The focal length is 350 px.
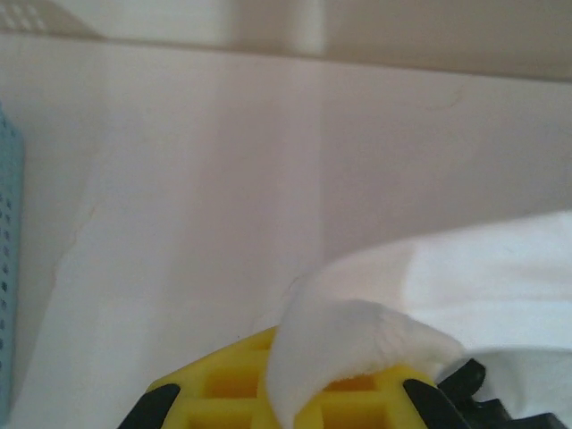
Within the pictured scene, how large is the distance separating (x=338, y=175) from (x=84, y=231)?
266mm

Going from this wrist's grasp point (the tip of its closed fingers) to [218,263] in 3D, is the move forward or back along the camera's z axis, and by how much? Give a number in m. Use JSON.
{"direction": "forward", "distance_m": 0.245}

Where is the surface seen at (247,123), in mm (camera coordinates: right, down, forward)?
(-46, -105, 407)

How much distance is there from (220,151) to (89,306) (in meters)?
0.20

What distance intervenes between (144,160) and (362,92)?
280 mm

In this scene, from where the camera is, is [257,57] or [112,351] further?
[257,57]

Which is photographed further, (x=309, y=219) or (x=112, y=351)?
(x=309, y=219)

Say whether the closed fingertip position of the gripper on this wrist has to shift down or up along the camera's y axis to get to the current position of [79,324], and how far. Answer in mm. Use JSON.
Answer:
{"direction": "down", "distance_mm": 60}

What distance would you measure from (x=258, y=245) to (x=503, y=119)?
0.38 metres

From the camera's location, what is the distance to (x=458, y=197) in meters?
0.41

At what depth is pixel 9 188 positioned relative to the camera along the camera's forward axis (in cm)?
30.9

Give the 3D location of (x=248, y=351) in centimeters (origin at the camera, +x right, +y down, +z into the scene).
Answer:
(-0.8, 3.0, 7.6)

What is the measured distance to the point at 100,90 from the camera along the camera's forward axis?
0.40 metres

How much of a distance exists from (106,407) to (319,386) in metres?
0.29

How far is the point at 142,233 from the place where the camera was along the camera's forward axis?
33.8cm

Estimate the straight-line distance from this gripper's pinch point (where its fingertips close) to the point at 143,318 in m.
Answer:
0.26

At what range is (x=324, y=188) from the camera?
38.9 cm

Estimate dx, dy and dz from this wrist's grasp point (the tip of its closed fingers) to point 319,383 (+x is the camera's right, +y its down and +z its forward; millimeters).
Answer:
(5, -3, -28)

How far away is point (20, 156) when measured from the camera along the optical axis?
340 mm

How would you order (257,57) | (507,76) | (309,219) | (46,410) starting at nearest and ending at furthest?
(46,410) < (309,219) < (257,57) < (507,76)

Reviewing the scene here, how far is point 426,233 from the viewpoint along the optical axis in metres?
0.39

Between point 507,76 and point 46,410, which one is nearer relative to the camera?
point 46,410

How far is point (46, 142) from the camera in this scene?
0.36 m

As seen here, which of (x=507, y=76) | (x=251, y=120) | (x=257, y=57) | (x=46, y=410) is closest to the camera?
(x=46, y=410)

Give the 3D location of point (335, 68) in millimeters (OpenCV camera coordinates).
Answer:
(65, -193, 463)

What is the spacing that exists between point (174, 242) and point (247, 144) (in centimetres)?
13.6

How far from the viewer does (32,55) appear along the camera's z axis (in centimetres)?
39.9
